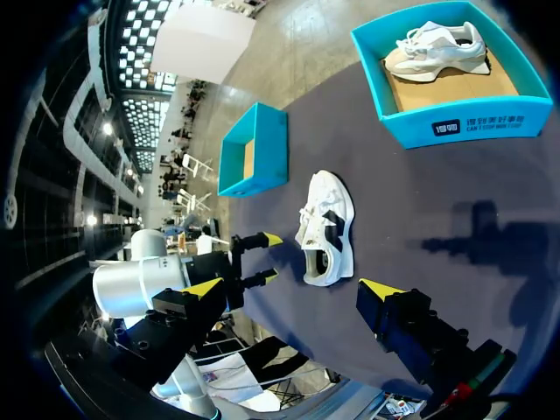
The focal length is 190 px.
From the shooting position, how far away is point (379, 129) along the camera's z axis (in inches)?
14.91

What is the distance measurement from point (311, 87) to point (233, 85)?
3347mm

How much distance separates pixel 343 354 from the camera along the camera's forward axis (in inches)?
16.58

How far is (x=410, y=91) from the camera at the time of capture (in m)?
0.29

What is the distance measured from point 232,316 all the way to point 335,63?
434.8cm

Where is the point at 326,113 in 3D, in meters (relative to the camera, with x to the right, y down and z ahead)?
(0.108, -0.320, 0.508)

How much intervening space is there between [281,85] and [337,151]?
2.33 m

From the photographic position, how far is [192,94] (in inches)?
212.78

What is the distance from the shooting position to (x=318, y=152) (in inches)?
20.99

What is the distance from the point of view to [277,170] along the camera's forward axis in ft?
2.02

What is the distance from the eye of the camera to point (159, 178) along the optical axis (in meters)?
5.84

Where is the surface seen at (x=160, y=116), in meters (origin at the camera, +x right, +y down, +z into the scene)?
(-5.309, -3.966, 5.205)

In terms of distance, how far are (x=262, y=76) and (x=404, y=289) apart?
3565 millimetres

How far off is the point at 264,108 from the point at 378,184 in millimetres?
486

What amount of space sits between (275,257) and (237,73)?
16.876 ft

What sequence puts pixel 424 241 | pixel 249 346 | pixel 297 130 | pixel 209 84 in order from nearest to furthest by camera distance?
pixel 424 241 → pixel 297 130 → pixel 249 346 → pixel 209 84

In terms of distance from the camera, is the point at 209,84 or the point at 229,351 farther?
the point at 209,84

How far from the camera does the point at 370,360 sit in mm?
351

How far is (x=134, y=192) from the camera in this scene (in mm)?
5264

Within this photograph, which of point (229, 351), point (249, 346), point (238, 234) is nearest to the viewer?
point (238, 234)

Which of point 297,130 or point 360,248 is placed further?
point 297,130

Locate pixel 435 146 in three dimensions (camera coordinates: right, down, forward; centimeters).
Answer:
(29.5, -14.2, 27.6)

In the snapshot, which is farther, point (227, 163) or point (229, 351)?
point (229, 351)
